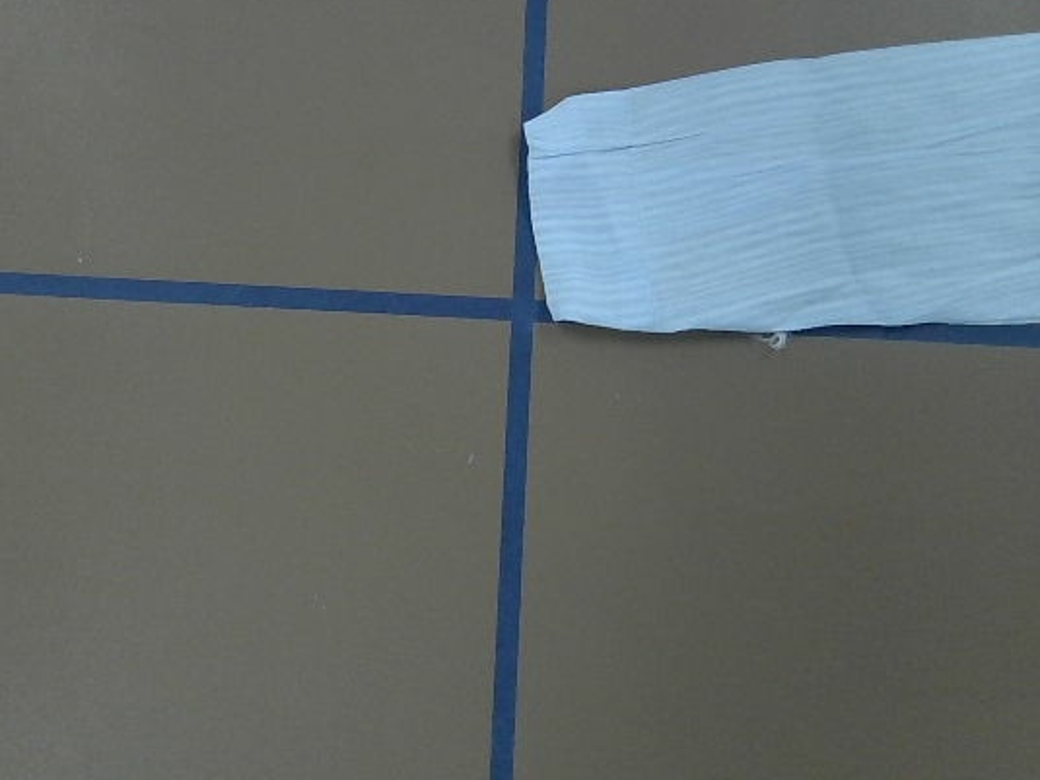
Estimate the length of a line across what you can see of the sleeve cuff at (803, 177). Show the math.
Real size ≈ 12.1 cm
Edge pixels: (796, 60), (813, 326)
Size in pixels = √((813 − 796)² + (326 − 60)²) = 267 px
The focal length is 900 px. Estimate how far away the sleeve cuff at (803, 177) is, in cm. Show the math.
Distance = focal length × real size ÷ size in pixels = 900 × 12.1 ÷ 267 = 40.8 cm
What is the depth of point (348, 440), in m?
0.40
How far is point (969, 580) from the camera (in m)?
0.39
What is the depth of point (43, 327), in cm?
40.5
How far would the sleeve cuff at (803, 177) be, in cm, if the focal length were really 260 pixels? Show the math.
Distance = focal length × real size ÷ size in pixels = 260 × 12.1 ÷ 267 = 11.8 cm
